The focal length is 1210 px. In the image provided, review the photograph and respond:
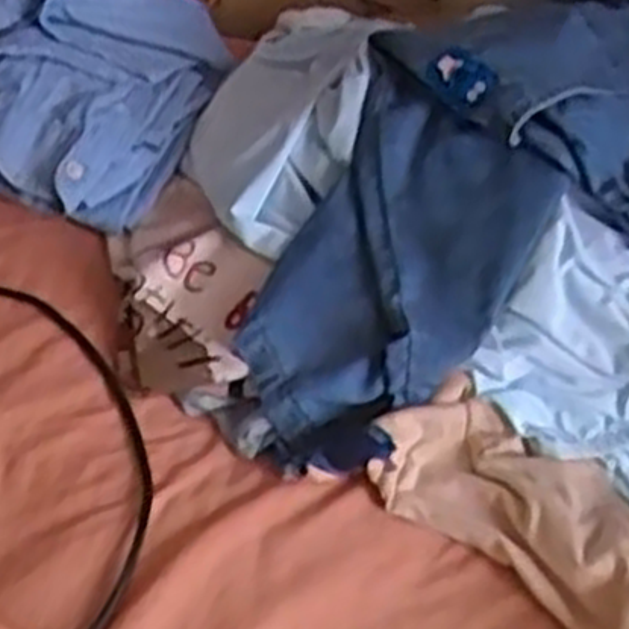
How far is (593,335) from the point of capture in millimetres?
623

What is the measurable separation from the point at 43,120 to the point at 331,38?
0.19 m

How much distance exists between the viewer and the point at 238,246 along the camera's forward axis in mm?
675

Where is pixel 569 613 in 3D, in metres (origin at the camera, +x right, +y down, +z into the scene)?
(0.123, 0.144, 0.596)

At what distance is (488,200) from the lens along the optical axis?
0.64 metres

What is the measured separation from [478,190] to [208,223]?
155 mm

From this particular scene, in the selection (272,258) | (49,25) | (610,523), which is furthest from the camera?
(49,25)

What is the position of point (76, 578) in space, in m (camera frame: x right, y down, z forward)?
(-0.115, 0.127, 0.596)

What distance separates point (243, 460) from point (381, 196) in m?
0.16

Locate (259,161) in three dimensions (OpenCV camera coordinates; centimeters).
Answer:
(-3.1, -8.8, 69.0)

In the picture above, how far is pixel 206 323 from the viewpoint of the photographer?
0.66 metres

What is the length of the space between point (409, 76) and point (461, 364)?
0.17 metres

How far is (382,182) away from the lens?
2.170ft

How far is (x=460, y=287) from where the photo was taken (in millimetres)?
624

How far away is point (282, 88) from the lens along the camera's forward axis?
78.0 centimetres

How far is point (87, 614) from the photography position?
588mm

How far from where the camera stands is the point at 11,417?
2.095 feet

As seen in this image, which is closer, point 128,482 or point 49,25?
point 128,482

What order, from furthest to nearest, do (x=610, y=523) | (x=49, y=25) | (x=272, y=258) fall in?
(x=49, y=25)
(x=272, y=258)
(x=610, y=523)

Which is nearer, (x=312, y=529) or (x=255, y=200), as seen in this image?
(x=312, y=529)

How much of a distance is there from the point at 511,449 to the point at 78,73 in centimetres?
34.0

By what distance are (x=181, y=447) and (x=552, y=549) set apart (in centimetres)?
19.4

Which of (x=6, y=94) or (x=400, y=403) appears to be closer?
(x=400, y=403)
